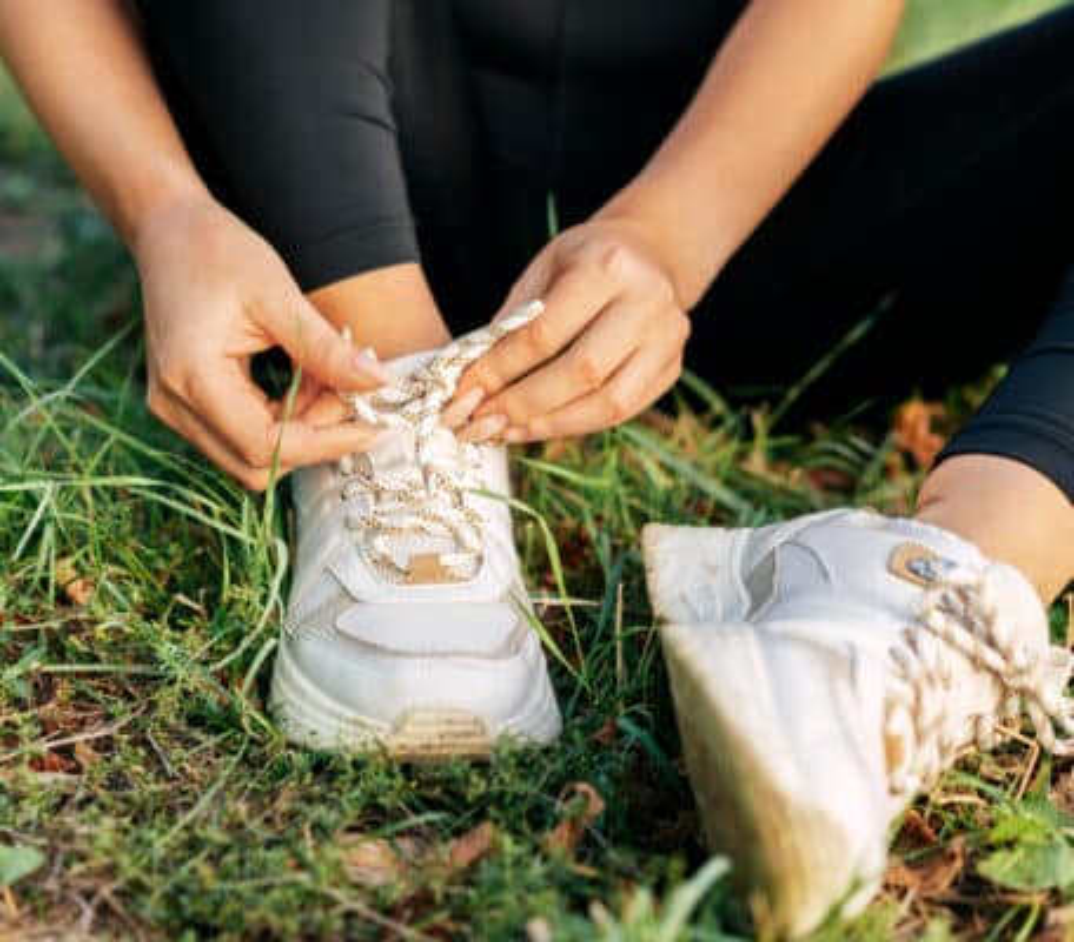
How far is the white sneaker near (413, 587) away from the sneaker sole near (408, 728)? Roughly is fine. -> Looks like 58 mm.
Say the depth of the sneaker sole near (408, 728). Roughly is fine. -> Estimated at 725 mm.
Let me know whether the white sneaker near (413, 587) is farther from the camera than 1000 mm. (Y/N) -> N
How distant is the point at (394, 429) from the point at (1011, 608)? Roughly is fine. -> Somewhere around 234 mm.
